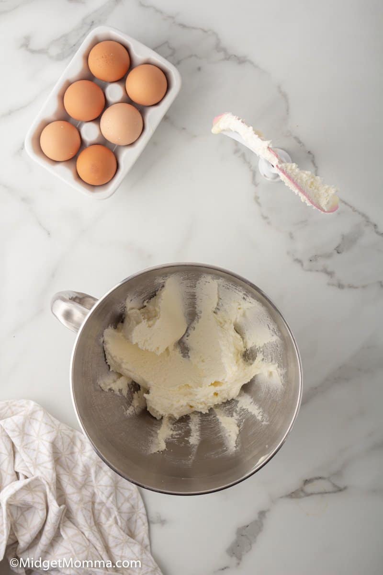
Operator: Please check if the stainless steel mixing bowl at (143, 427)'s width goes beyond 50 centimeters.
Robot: No.
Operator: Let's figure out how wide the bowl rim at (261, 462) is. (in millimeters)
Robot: 215 millimeters.
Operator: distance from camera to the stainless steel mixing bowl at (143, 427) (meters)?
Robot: 0.672 meters.
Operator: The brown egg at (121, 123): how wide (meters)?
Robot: 0.044 meters.
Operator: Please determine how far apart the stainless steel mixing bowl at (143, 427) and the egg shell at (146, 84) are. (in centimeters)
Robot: 35.7 centimeters.
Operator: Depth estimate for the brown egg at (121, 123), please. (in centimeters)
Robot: 67.1 centimeters.
